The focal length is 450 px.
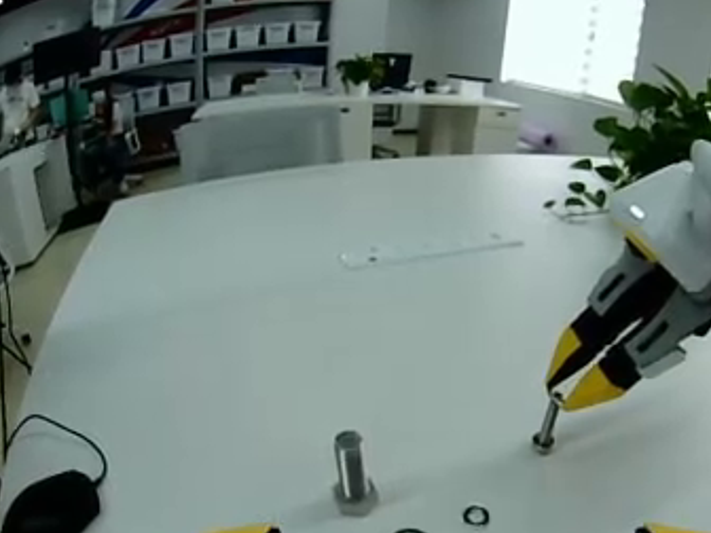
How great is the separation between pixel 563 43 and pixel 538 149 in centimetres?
101.0

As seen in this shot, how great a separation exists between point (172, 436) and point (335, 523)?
17.3cm

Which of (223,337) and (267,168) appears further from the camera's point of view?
(267,168)

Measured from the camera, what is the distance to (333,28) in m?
4.602

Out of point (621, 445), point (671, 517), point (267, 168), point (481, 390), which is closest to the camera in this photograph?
point (671, 517)

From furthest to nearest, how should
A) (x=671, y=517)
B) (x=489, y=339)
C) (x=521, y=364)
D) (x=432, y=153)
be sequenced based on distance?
(x=432, y=153), (x=489, y=339), (x=521, y=364), (x=671, y=517)

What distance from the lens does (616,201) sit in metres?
0.219

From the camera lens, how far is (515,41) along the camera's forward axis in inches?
150.34

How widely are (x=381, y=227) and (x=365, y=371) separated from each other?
37.3cm

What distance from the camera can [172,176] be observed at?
4156 mm

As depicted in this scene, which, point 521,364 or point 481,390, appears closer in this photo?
point 481,390

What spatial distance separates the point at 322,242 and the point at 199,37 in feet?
15.005

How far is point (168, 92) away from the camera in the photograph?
4316mm

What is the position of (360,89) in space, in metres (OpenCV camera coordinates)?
(-0.008, -1.307, 3.149)

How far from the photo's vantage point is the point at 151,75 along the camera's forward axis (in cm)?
420.3

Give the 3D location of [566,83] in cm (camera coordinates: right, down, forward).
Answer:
(168.2, -163.1, 330.0)

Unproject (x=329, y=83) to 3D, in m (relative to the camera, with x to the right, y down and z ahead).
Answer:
(-0.360, -2.013, 4.668)

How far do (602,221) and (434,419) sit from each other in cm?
67.4

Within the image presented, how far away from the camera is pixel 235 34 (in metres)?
4.308

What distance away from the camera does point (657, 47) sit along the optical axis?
7.603 feet

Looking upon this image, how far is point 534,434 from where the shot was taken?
0.339 metres

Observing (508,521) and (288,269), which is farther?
(288,269)

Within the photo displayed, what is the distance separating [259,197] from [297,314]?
1.590ft
